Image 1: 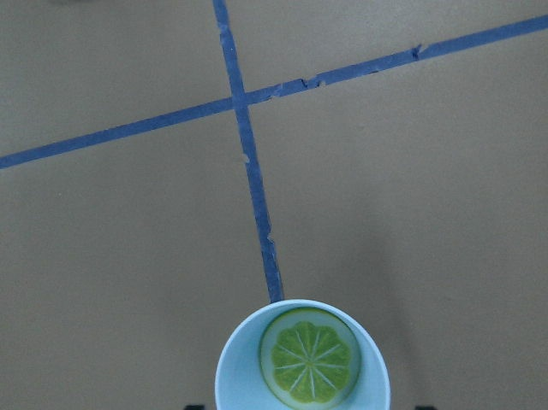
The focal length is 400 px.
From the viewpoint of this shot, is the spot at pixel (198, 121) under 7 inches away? no
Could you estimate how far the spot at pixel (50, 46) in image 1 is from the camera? 12.8 inches
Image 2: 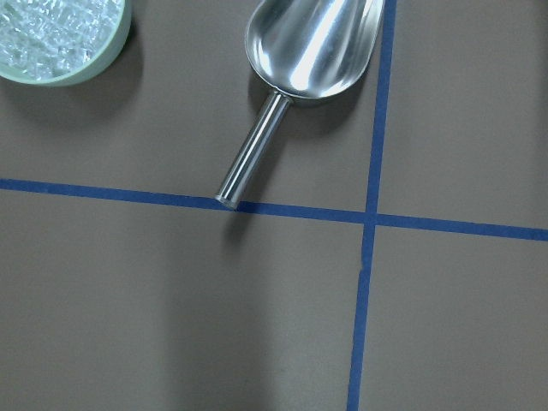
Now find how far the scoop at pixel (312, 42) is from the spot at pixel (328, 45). 0.5 inches
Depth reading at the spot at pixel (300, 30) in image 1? 11.4 inches
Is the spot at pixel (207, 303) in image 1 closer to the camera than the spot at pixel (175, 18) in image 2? yes
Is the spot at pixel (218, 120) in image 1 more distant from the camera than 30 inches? no
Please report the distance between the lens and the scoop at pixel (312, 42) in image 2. 12.5 inches
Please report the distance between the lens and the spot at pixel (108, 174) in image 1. 11.7 inches
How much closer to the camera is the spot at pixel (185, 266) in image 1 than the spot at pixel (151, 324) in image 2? 2.7 inches
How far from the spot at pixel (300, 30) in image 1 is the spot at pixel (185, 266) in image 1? 7.5 inches
